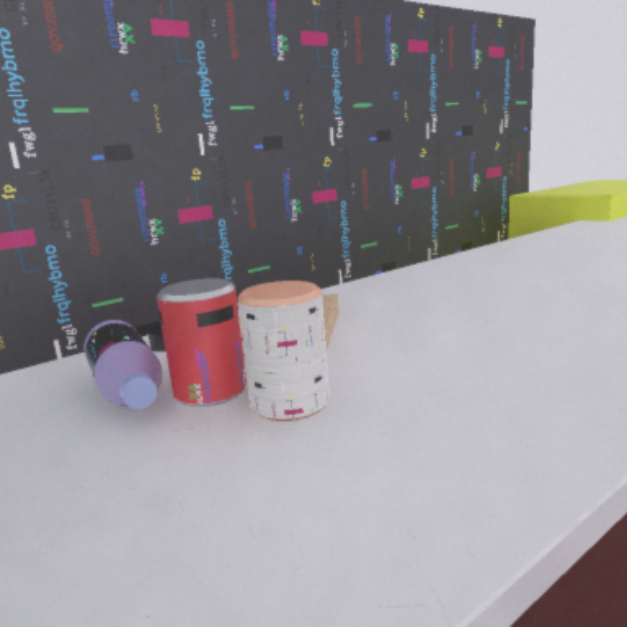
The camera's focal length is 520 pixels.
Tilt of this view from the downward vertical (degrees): 74
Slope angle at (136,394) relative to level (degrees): 90
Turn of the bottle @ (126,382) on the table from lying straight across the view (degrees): 61
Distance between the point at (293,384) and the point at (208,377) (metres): 0.09
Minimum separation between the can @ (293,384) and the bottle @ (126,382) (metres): 0.08
